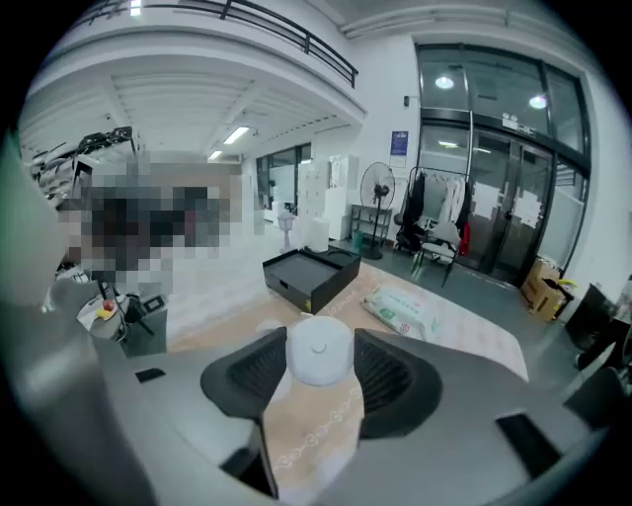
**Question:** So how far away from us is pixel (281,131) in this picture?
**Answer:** 337 cm

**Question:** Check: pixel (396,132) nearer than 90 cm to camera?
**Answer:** No

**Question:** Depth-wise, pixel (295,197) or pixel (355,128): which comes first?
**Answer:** Pixel (355,128)

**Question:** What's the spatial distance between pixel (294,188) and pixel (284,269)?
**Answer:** 457 cm

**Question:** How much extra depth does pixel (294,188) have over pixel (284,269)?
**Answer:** 396 cm

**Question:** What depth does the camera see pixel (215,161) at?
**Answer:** 419 cm

